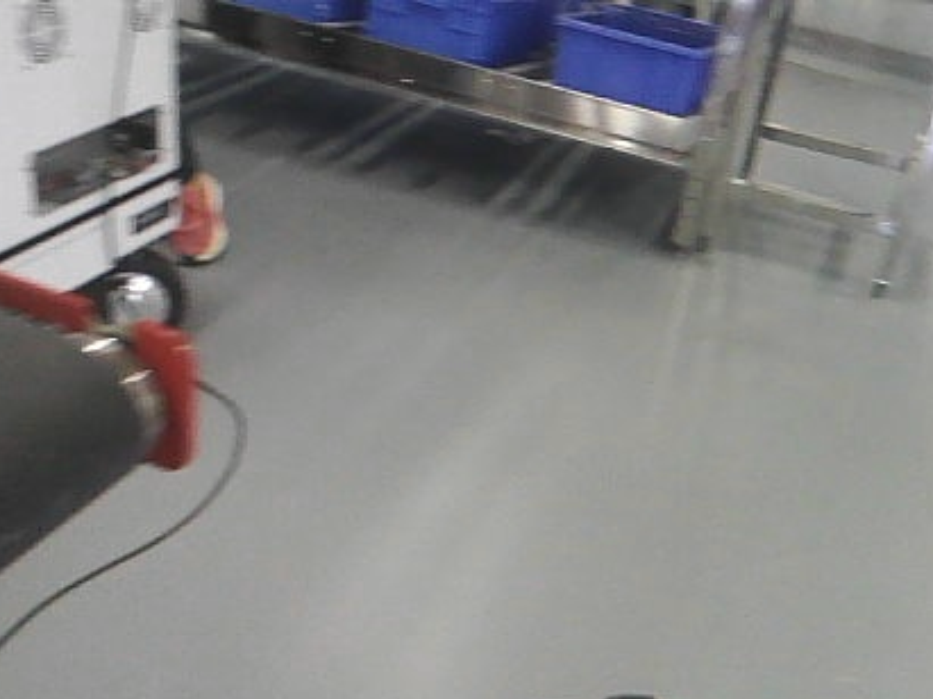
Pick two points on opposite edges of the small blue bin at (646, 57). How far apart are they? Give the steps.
Physical span ≈ 36.5 cm
Opposite edges: (560, 36), (710, 73)
Span in the image = √((710 − 560)² + (73 − 36)²) = 154 px
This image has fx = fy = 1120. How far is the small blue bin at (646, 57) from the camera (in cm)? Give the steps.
Distance from the camera = focal length × physical span / span in the image = 1120 × 36.5 / 154 = 265.5 cm
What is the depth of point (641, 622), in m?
1.71
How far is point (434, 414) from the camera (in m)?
2.11
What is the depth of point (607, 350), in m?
2.43
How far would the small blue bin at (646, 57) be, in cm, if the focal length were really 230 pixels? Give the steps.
Distance from the camera = focal length × physical span / span in the image = 230 × 36.5 / 154 = 54.5 cm
